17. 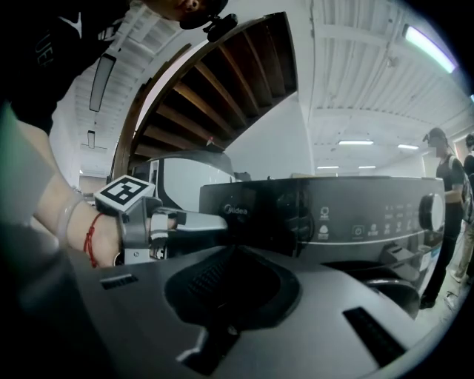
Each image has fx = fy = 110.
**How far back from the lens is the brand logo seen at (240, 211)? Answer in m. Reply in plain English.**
The brand logo seen at (240, 211) is at a depth of 0.174 m.

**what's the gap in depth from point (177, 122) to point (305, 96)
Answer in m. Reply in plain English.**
Point (305, 96) is more remote from the camera than point (177, 122) by 0.240 m.

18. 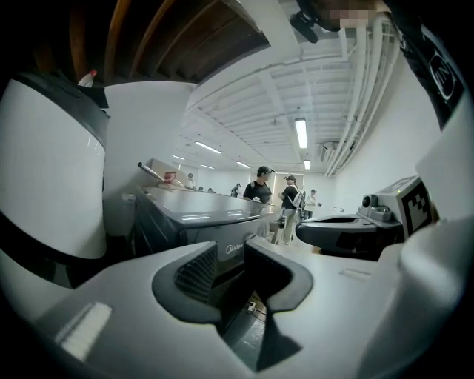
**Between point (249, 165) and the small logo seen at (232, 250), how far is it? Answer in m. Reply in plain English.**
The estimated distance from point (249, 165) to the small logo seen at (232, 250) is 4.522 m.

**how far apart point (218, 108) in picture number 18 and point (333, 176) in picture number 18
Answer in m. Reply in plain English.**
Point (333, 176) in picture number 18 lies at a distance from point (218, 108) in picture number 18 of about 4.399 m.

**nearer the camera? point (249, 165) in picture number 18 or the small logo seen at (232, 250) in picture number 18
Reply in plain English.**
When point (249, 165) in picture number 18 and the small logo seen at (232, 250) in picture number 18 are compared by distance to the camera, the closer is the small logo seen at (232, 250) in picture number 18.

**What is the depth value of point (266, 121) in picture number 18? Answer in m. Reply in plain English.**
The z-distance from the camera to point (266, 121) in picture number 18 is 2.332 m.

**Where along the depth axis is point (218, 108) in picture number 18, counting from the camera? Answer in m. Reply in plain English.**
Point (218, 108) in picture number 18 is at a depth of 2.125 m.

